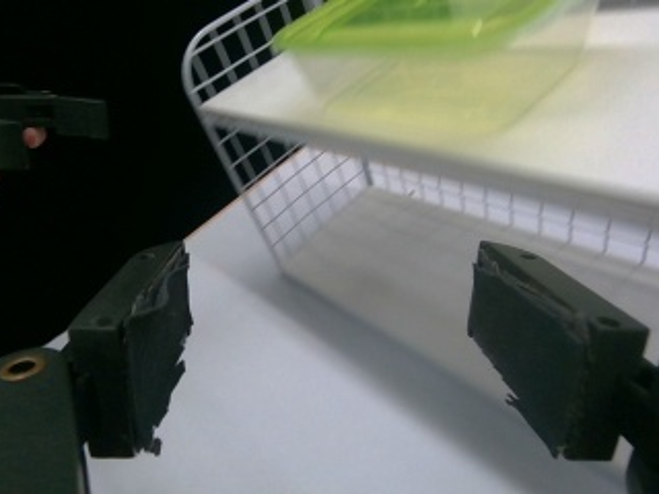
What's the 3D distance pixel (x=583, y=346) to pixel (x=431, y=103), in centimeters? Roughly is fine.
approximately 17 centimeters
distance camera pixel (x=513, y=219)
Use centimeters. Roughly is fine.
approximately 45 centimeters
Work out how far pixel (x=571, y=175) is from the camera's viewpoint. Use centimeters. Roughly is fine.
approximately 16 centimeters
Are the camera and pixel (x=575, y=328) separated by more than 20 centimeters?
no
